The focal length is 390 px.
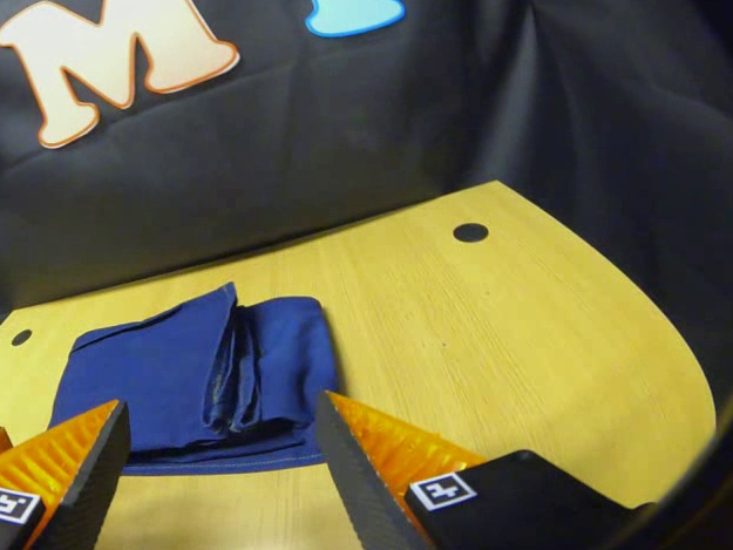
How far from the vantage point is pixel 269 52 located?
0.473 m

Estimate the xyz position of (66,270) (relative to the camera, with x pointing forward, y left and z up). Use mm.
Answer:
(575, 582, 0)

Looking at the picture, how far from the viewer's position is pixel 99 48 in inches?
14.54

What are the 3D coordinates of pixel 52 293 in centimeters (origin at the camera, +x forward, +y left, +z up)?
(59.5, 64.8, -6.2)

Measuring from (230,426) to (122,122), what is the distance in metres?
0.526

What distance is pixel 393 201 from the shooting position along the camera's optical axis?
0.703 m

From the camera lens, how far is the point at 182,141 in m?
0.511

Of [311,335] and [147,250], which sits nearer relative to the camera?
[311,335]

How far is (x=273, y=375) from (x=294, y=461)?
0.103 metres

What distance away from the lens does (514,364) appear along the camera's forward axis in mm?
398

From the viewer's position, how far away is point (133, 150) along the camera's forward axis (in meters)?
0.490

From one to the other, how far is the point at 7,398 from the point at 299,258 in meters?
0.605

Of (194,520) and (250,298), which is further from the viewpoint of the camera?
(250,298)

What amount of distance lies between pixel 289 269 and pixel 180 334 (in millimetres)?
253

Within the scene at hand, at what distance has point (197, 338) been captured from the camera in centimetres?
40.6

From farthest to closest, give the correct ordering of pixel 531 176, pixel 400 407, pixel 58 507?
pixel 531 176 → pixel 400 407 → pixel 58 507

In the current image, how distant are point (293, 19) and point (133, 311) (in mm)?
634

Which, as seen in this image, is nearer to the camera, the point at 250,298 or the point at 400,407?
the point at 400,407

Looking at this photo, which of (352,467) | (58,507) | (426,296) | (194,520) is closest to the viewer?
(58,507)

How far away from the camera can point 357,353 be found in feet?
1.490

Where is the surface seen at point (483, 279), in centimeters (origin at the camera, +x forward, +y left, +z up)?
(53.1, -17.3, -1.0)

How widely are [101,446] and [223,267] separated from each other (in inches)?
23.85

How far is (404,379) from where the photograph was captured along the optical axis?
40.9 centimetres
